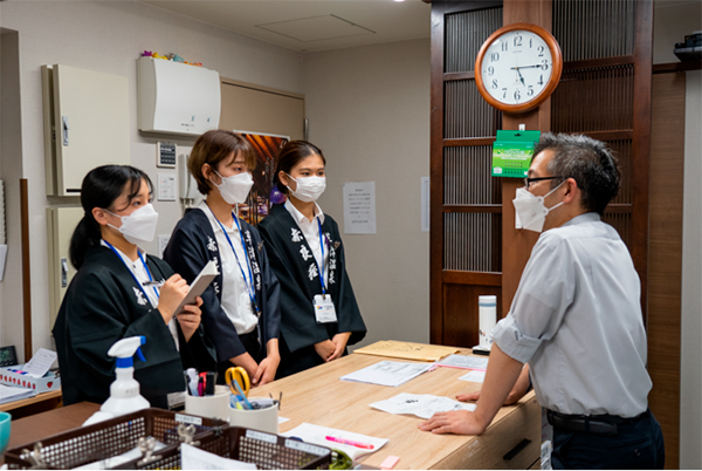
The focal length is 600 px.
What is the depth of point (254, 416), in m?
1.145
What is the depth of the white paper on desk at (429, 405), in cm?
171.4
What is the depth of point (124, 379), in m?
1.124
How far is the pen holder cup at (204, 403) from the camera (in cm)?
119.1
